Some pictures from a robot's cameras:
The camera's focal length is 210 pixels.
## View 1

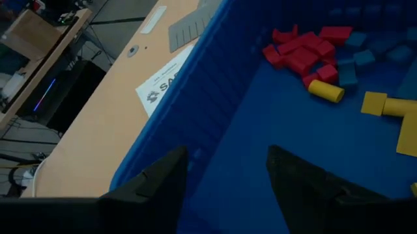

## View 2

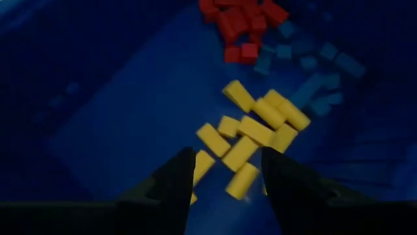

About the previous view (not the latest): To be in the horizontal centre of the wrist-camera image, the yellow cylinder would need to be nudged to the left.
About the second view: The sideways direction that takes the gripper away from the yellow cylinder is left.
